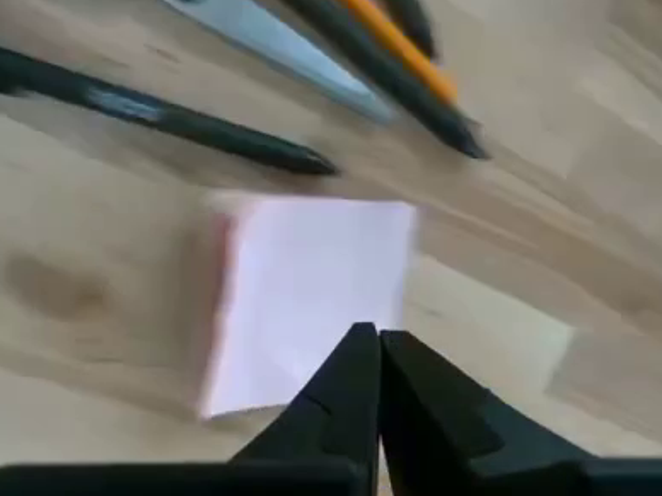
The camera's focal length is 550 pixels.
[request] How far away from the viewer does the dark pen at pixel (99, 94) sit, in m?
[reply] 0.169 m
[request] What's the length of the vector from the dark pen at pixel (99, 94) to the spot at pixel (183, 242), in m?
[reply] 0.054 m
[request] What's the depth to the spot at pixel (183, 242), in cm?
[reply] 19.2 cm
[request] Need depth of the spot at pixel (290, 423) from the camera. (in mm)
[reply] 66 mm
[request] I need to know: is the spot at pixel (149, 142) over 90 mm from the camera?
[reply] Yep
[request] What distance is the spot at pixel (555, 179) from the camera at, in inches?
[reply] 8.9 in
